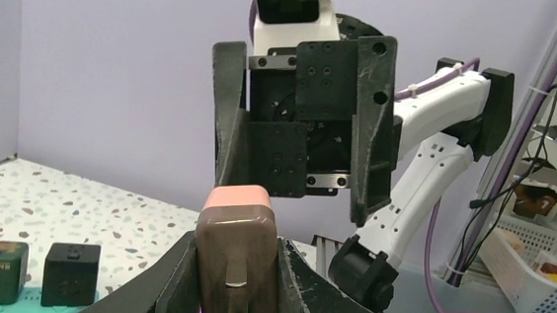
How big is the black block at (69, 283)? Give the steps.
Physical size ≈ 7.5 cm
Edge pixels: (67, 306), (73, 244)
Apparent size = √((73 − 67)² + (306 − 244)²) = 62 px
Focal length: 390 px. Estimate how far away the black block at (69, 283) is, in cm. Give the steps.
Distance = focal length × physical size ÷ apparent size = 390 × 7.5 ÷ 62 = 47.2 cm
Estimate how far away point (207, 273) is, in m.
0.124
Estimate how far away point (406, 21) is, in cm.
69.9
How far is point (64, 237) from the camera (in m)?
0.647
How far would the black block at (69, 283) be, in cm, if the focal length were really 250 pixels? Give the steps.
Distance = focal length × physical size ÷ apparent size = 250 × 7.5 ÷ 62 = 30.2 cm
